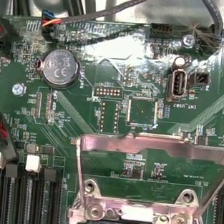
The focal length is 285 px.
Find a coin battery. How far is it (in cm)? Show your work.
Pixel: (60, 68)
Edges: (48, 52), (71, 84)
Apparent size = sqrt((71 - 48)^2 + (84 - 52)^2) = 39 px
True size: about 2.2 cm
Depth = focal length * true size / apparent size = 285 * 2.2 / 39 = 16.1 cm
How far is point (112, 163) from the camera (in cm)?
16.1
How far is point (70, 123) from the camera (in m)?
0.161
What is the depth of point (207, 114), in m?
0.160
